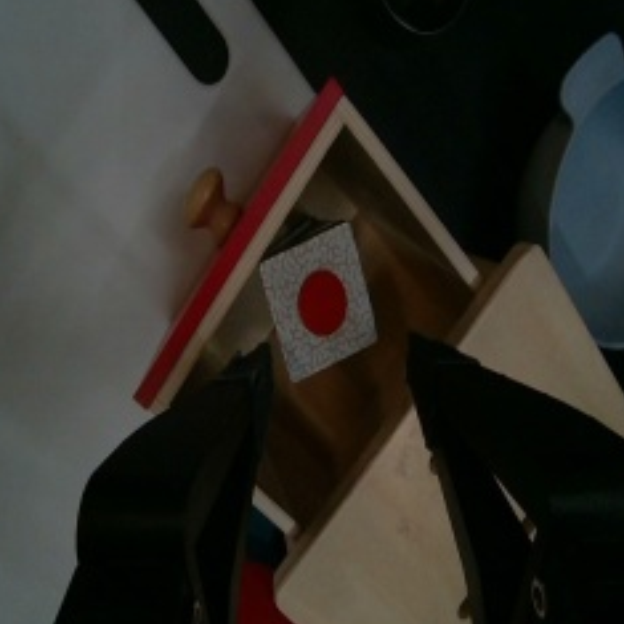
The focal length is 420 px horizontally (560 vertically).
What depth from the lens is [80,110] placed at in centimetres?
21.6

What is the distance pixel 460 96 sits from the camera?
268mm

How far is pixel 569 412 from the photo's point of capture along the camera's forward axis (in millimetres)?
87

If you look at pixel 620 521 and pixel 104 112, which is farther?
pixel 104 112

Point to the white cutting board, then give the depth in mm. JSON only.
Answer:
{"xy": [78, 128], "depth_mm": 217}

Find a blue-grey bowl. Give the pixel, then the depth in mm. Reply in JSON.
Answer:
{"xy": [609, 181], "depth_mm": 305}

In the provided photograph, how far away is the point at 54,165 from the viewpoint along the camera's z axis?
218 mm

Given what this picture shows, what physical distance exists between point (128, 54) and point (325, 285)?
0.471 feet

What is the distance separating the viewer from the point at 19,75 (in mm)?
206

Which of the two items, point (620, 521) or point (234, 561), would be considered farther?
point (234, 561)

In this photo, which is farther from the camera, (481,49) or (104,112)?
(481,49)

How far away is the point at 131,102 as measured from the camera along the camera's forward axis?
0.22 metres

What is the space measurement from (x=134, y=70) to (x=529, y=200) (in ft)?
0.82

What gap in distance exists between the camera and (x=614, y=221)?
31.3 centimetres

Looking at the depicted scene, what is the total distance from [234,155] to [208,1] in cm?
6.2

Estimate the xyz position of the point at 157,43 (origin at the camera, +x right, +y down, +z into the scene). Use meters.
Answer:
(-0.082, -0.107, 0.220)

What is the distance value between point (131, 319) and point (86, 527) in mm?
188

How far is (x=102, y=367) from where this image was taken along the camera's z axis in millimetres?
245

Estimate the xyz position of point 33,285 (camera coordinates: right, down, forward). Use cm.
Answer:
(-15.4, -1.1, 22.7)

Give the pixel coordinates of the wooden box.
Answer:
(543, 367)
